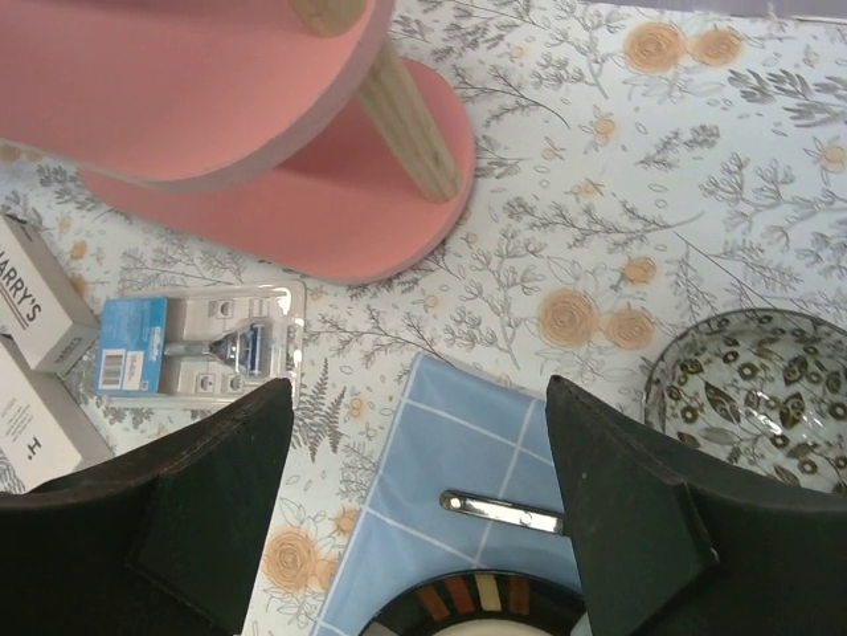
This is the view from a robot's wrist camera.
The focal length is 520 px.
Horizontal move in the image needed to bring the top tier at [178, 96] to the dark-rimmed plate at [440, 603]: right.
Which way the top tier at [178, 96] moves to reach the light wooden post at [392, 102], left or right in the image: right.
To come in line with the gripper, the patterned bowl at [748, 387] has to travel across the image to the left.
